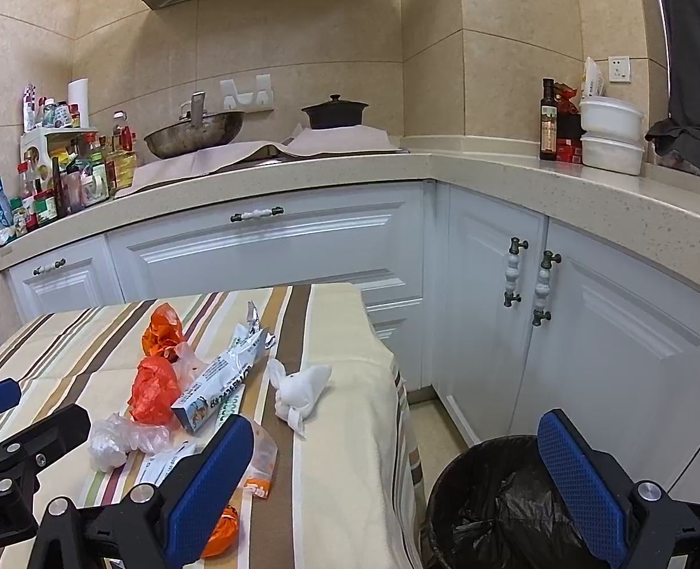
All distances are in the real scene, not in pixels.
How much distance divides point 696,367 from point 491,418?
20.15 inches

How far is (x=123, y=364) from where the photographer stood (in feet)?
1.243

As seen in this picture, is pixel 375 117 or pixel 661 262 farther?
pixel 375 117

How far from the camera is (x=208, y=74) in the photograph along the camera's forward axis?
1063 millimetres

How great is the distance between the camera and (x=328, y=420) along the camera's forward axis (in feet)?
0.912

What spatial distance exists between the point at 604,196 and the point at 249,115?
119.3cm

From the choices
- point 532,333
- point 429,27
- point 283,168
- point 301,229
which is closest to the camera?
point 532,333

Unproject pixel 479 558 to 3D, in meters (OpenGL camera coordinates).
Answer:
(0.167, -0.373, -0.352)

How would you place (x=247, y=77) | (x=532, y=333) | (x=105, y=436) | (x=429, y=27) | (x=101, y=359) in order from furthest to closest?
(x=247, y=77) → (x=429, y=27) → (x=532, y=333) → (x=101, y=359) → (x=105, y=436)

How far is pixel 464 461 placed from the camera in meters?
0.416

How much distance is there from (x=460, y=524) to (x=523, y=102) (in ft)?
3.366

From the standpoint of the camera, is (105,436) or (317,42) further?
(317,42)

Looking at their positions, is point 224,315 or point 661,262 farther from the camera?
point 224,315

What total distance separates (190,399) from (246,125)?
1.162 m

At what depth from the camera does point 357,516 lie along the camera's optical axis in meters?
0.192

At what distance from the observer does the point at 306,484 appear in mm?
219

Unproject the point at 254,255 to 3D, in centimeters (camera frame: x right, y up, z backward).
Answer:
(-22.1, 6.9, -79.6)

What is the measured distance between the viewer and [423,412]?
3.478 feet

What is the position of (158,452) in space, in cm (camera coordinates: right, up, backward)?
(-16.5, -13.3, -23.9)

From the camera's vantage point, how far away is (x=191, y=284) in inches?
31.08

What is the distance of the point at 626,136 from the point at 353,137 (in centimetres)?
70.5

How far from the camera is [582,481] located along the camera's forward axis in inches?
2.59

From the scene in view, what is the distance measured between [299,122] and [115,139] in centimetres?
65.7
